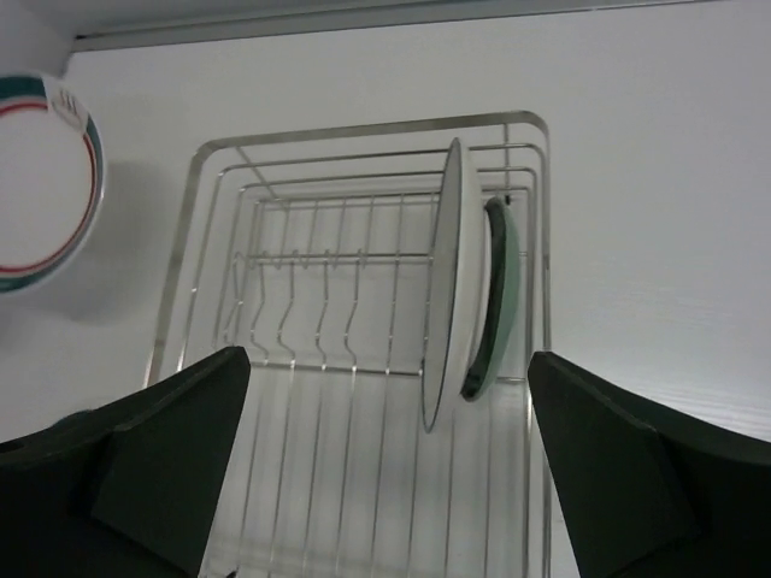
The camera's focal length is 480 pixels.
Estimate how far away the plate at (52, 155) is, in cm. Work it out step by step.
True span: about 17.5 cm
Edge pixels: (52, 78), (52, 275)
Span in pixels = 275 - 78 = 197 px
Depth = focal length * true span / span in pixels = 480 * 17.5 / 197 = 42.6 cm
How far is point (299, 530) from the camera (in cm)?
41.9
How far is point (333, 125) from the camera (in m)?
0.527
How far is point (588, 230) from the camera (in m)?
0.422
